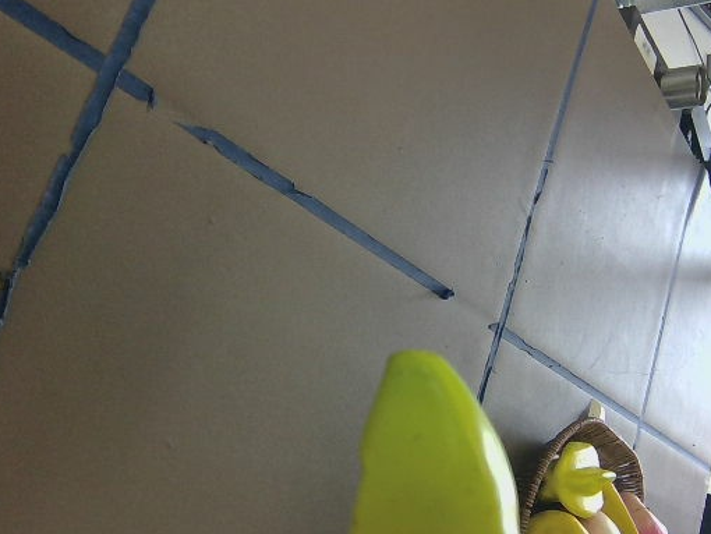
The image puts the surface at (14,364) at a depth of 11.9 in.
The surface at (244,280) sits 15.2 in from the camera.
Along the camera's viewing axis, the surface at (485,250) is 22.2 in out.
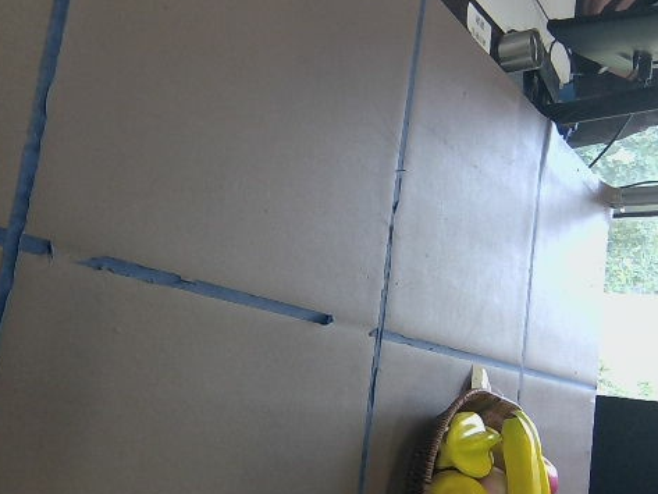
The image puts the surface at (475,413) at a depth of 28.8 in.
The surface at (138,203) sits 16.9 in from the camera.
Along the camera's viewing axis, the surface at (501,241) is 36.0 in out.
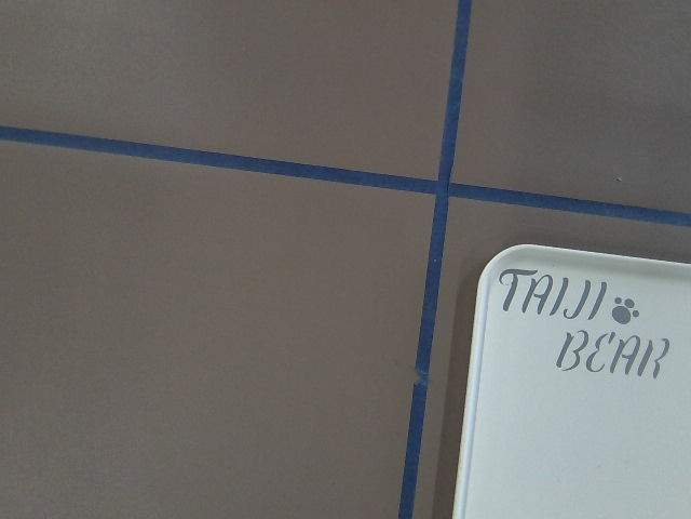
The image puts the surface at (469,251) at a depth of 14.2 in.
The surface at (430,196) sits 14.2 in from the camera.
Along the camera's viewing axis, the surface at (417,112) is 14.3 in out.
